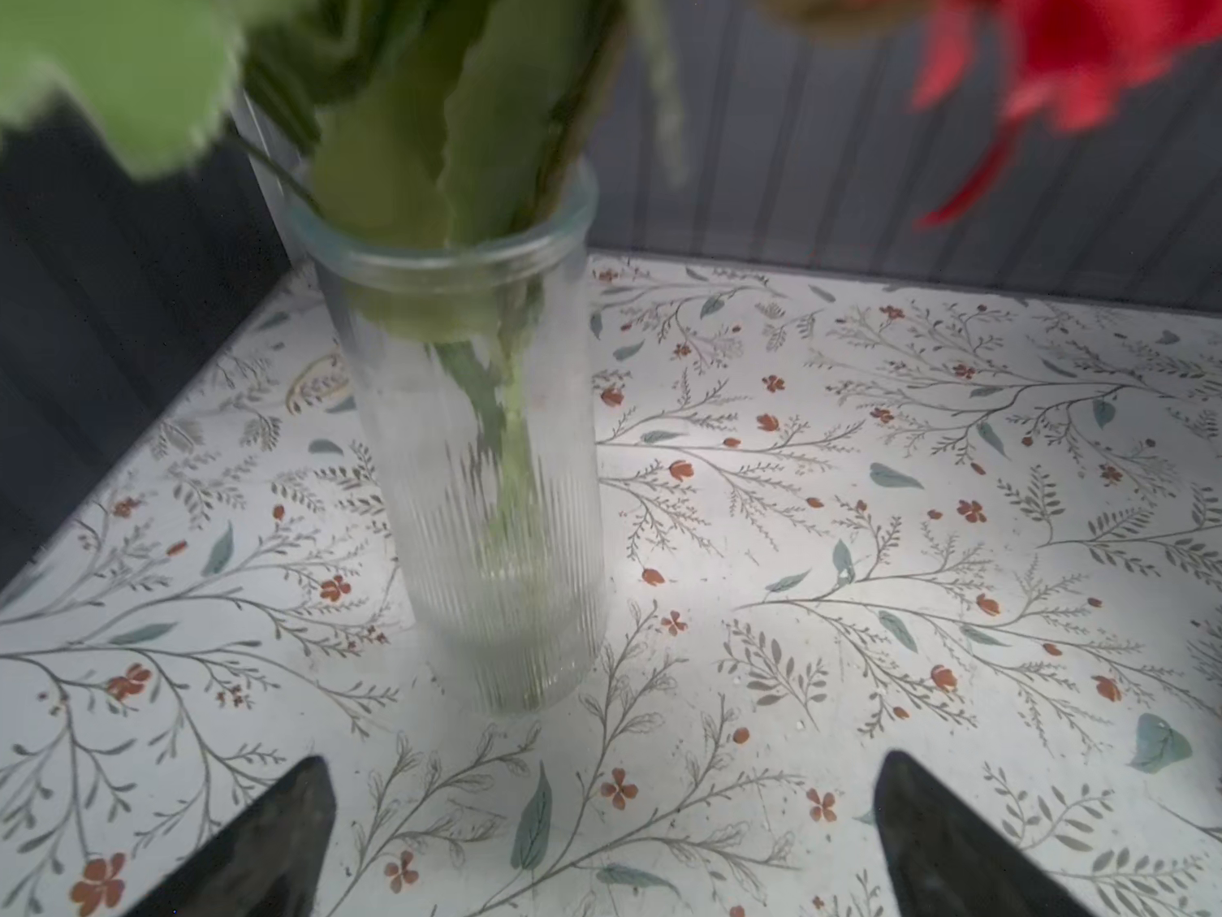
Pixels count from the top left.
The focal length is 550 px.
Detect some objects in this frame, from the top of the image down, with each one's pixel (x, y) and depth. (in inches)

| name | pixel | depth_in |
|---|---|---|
| clear glass vase | [469, 369] | 5.1 |
| red flower | [136, 677] | 9.8 |

